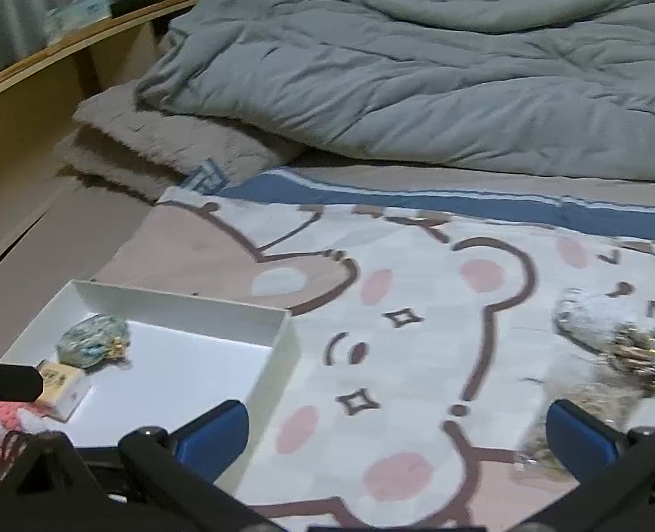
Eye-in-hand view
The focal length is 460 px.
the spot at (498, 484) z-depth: 0.275 m
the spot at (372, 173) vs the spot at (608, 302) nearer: The spot at (608, 302)
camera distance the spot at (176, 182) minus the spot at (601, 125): 0.190 m
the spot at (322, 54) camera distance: 0.726 m
